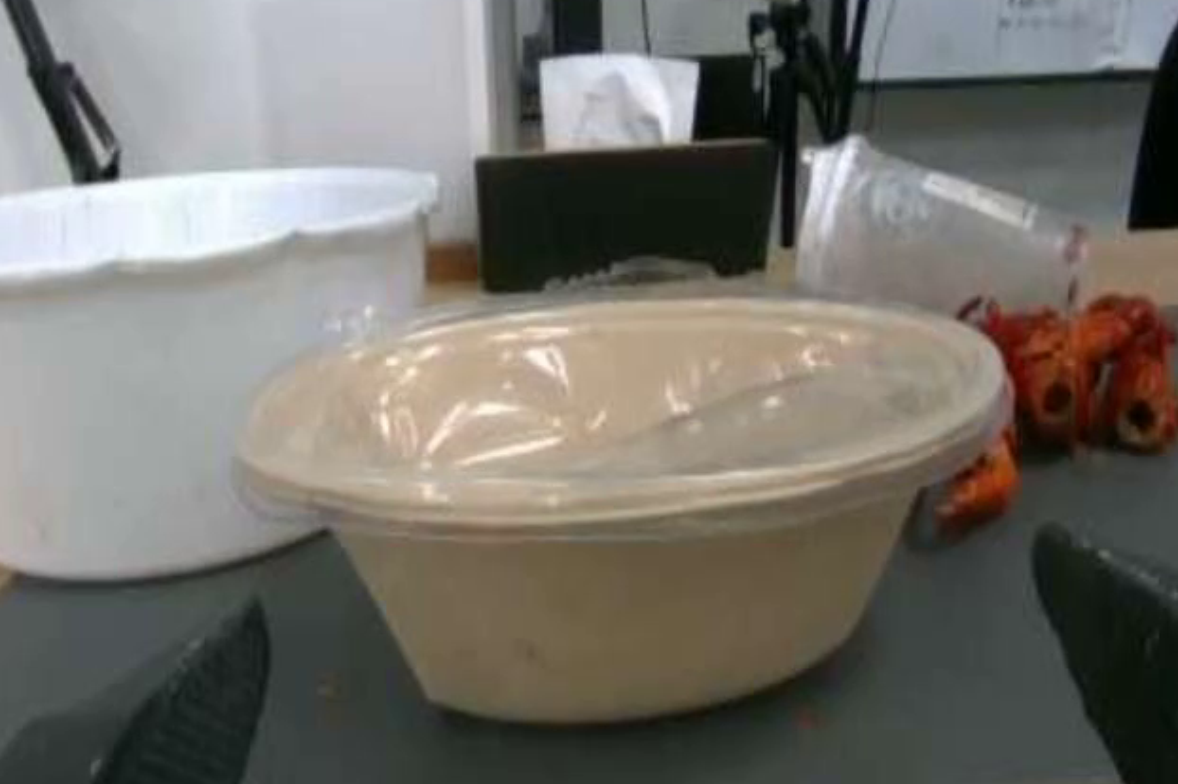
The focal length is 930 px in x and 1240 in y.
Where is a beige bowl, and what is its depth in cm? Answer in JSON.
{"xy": [627, 504], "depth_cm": 18.4}
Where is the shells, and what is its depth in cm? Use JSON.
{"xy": [1078, 379], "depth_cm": 37.7}
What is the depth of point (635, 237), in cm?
70.3
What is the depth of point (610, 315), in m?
0.320
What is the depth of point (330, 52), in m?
0.733
